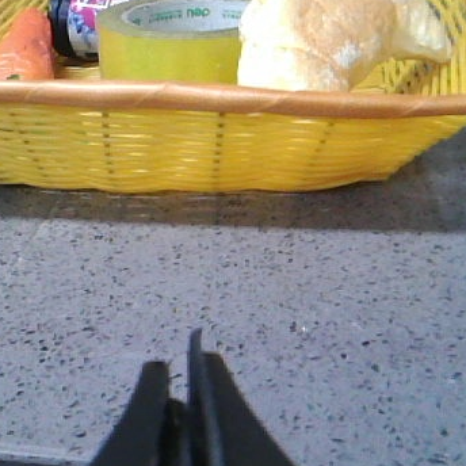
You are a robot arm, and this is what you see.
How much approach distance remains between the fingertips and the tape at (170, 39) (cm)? 23.5 cm in the pointing direction.
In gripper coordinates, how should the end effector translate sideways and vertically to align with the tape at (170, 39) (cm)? To line the gripper up with the tape at (170, 39) in its own frame, it should move 0.6 cm left and 4.2 cm up.
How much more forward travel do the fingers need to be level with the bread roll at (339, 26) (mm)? Roughly 193 mm ahead of the tips.
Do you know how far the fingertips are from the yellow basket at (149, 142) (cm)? Roughly 17.7 cm.
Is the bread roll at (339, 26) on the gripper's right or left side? Right, I think.
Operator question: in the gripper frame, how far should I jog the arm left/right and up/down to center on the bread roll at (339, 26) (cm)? It's 6.5 cm right and 5.1 cm up in the gripper's frame.
